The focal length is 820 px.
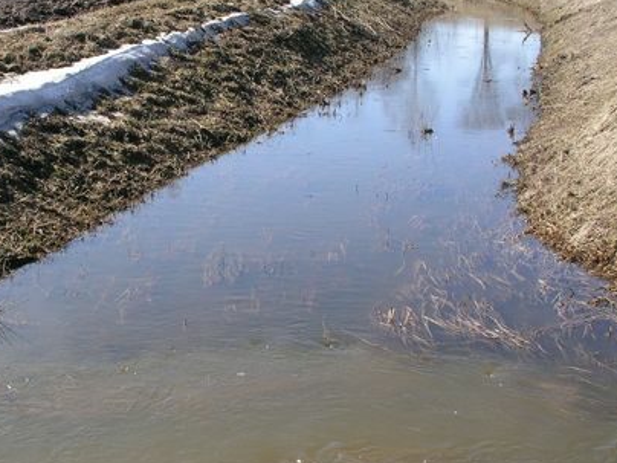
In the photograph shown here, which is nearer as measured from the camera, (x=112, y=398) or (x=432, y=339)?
(x=112, y=398)

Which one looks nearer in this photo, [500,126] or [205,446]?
[205,446]

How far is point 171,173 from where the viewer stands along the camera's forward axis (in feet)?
40.4

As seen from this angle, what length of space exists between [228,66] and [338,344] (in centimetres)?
1122

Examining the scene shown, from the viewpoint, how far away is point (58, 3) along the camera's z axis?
2273cm

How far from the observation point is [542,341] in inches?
297

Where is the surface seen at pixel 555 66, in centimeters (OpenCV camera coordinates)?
(617, -415, 2091)

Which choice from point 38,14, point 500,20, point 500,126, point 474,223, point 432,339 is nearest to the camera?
point 432,339

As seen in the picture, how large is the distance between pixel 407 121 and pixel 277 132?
2816mm

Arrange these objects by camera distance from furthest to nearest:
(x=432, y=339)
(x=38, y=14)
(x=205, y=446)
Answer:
1. (x=38, y=14)
2. (x=432, y=339)
3. (x=205, y=446)

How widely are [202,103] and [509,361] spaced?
9566 millimetres

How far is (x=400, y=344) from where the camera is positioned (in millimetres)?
7386

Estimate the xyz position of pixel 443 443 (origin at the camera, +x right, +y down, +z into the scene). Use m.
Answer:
(0.95, 1.50, 5.98)

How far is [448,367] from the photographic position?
7.04 meters

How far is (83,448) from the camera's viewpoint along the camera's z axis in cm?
574

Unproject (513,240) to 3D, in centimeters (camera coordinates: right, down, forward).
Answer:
(243, 10, 996)

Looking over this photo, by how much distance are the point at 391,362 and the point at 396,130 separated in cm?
929

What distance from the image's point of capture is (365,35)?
26012mm

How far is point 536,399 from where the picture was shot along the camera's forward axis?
659 cm

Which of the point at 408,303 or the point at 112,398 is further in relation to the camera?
the point at 408,303

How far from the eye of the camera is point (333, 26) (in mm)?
24736

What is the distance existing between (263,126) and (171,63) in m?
2.44

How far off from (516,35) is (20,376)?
25313 millimetres
